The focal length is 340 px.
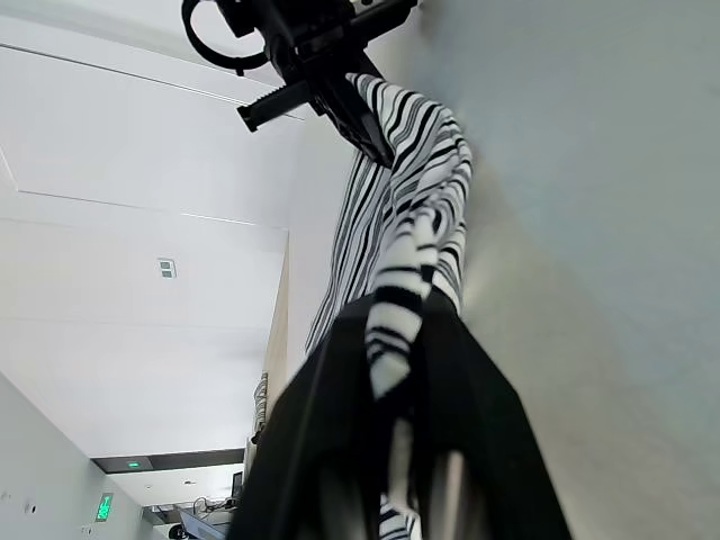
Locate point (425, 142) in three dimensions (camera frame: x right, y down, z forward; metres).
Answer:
(0.026, -0.073, 0.170)

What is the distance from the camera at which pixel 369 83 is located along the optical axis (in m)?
0.19

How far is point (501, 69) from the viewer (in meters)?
0.16

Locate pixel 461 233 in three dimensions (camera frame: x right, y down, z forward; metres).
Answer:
(0.037, -0.023, 0.141)

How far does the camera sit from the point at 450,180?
0.491 feet

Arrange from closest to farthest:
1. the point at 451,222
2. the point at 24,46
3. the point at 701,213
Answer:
the point at 701,213
the point at 451,222
the point at 24,46

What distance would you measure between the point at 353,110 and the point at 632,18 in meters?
0.13

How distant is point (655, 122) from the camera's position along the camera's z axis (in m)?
0.10

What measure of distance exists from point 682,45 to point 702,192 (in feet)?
0.15

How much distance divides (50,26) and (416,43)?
3.992 feet

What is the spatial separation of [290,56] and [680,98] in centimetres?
20.1

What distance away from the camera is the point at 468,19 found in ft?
0.63

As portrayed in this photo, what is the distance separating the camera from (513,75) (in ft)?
0.51

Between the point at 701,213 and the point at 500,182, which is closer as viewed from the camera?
the point at 701,213

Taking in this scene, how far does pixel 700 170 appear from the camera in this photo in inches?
3.52

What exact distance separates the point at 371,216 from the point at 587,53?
14.5 cm

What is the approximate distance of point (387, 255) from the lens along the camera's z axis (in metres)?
0.08

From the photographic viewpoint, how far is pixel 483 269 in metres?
0.16

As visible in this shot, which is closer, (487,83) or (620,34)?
(620,34)

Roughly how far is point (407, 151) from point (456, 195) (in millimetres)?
46

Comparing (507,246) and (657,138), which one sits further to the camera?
(507,246)

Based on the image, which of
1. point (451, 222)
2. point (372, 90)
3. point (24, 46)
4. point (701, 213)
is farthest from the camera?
point (24, 46)

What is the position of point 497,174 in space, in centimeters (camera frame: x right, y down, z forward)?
(5.7, -5.2, 15.7)
